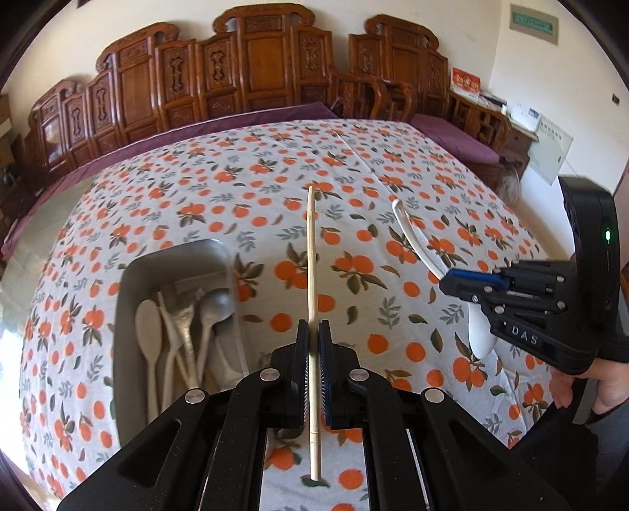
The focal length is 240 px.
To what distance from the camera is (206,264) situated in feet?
0.802

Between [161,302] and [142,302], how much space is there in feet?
0.084

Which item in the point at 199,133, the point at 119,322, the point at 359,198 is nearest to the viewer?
the point at 119,322

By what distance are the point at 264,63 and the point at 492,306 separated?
1.335 metres

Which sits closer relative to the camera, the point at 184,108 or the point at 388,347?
the point at 388,347

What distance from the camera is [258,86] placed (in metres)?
0.943

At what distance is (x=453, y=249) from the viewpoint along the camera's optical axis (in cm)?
30.3

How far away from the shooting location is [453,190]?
15.95 inches

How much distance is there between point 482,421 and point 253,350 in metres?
0.244

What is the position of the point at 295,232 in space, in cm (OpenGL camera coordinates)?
(-2.4, 4.5, -30.8)

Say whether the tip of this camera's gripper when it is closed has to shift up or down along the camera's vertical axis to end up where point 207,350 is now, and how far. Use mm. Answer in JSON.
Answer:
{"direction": "down", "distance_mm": 44}

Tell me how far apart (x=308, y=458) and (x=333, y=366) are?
0.136 m

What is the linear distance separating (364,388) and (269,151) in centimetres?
49.2

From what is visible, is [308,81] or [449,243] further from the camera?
[308,81]

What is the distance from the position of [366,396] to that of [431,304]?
8.37 inches

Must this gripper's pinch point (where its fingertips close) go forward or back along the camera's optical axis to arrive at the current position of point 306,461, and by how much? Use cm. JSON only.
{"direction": "forward", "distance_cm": 2.0}

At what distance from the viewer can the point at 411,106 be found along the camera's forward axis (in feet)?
2.204

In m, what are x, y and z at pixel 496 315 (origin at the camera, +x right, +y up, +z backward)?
(0.118, -0.031, -0.121)

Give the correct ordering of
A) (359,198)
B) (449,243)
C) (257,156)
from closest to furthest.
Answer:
(449,243)
(359,198)
(257,156)

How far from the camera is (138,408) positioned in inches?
5.63

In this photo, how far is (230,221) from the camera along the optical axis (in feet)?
1.047

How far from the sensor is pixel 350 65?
963 mm

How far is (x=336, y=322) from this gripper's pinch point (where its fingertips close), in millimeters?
107

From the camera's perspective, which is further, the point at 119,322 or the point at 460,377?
the point at 460,377

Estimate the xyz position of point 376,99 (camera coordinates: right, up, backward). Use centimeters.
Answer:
(20.9, 57.0, -65.6)

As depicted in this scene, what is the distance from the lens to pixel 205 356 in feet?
0.654

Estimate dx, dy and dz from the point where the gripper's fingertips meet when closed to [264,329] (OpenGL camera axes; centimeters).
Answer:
(-4.8, -2.5, -9.5)
